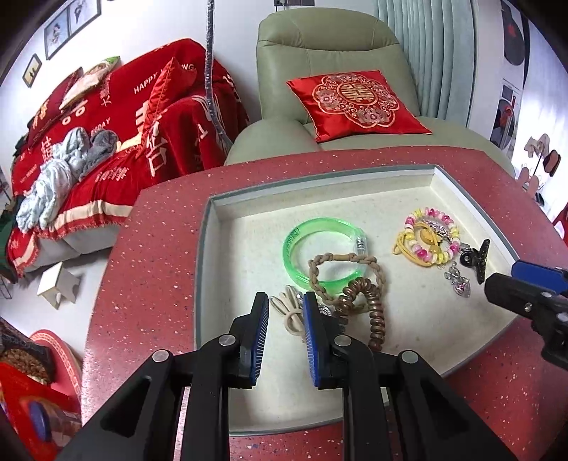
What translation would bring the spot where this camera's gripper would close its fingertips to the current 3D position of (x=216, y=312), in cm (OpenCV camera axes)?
(-5.4, 2.0, 2.8)

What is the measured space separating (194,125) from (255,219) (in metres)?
0.489

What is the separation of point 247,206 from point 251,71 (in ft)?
4.191

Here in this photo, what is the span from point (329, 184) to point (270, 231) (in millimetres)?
83

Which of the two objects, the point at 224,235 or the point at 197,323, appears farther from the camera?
the point at 224,235

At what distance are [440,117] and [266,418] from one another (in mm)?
1265

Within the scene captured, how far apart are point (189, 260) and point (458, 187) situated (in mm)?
324

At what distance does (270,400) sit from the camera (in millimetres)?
121

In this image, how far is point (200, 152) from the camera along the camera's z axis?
57.9 cm

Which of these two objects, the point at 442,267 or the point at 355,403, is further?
the point at 442,267

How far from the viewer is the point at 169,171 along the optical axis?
58.4 cm

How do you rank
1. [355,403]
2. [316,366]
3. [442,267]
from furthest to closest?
[442,267]
[316,366]
[355,403]

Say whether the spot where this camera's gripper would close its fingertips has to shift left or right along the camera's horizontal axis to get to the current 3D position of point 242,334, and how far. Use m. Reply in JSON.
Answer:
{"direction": "left", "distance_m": 0.017}

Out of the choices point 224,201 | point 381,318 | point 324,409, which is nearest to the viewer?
point 324,409

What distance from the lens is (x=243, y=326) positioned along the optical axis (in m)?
0.085

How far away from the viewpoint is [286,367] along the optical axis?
0.136 m

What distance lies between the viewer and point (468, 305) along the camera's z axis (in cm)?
14.0

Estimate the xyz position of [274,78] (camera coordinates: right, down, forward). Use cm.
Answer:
(-4.9, -69.8, 73.9)

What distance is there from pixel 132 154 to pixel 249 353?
98.4 cm

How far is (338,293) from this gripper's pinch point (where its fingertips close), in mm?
48

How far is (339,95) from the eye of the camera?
0.599 meters

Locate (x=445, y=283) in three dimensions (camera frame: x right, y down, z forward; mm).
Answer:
(143, 37, 158)

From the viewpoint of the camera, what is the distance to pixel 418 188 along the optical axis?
25.0 cm

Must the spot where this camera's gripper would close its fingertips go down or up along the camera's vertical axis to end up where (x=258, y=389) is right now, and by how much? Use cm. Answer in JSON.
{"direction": "down", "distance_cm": 6.8}

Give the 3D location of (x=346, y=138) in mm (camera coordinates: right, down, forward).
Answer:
(179, -312, 587)

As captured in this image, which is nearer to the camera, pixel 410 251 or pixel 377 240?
pixel 410 251

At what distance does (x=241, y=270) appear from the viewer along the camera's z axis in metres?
0.196
